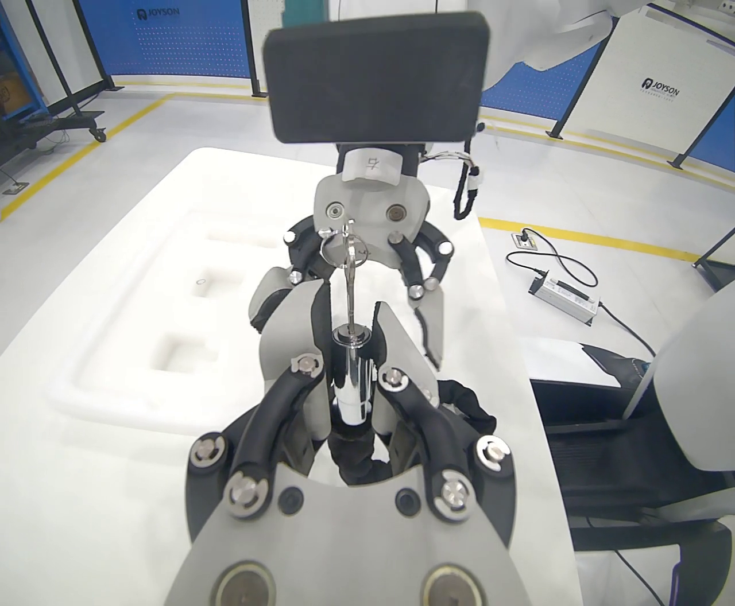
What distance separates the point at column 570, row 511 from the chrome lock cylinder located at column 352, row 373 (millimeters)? 747 millimeters
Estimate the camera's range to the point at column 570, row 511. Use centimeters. 53.9 centimeters
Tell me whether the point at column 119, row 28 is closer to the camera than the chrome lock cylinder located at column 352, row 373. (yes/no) no
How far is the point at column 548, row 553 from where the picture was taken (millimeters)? 225 millimeters
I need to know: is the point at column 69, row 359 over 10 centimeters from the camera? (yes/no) yes
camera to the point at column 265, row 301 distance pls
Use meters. 0.164 meters
